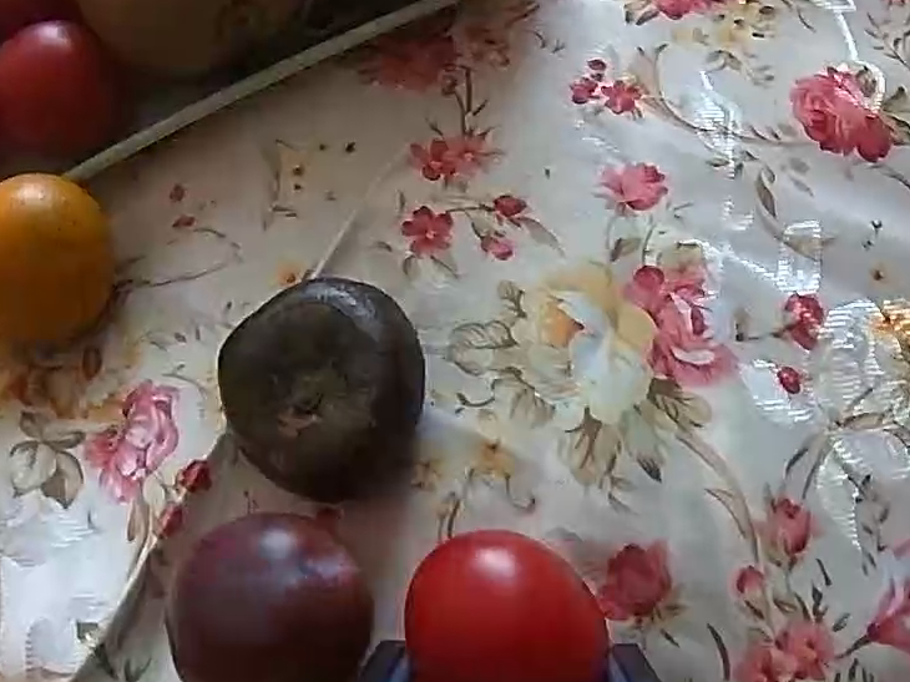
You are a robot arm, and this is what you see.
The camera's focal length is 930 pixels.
Would the left-right distance between the purple plum-like fruit at (268,622) and the red tomato at (505,635) start shrinking if the purple plum-like fruit at (268,622) rolled toward the right of the picture?
=> Yes
If the red tomato at (505,635) got shoved away from the purple plum-like fruit at (268,622), would it move to the right from the camera's view?
=> Yes
If this picture were rotated 90 degrees counterclockwise, which of the purple plum-like fruit at (268,622) or the dark wrinkled fruit at (322,385) would be further left?
=> The dark wrinkled fruit
With y measured upward from the image's bottom edge, is the y of the dark wrinkled fruit at (322,385) greater than the y of the purple plum-like fruit at (268,622)?
=> Yes
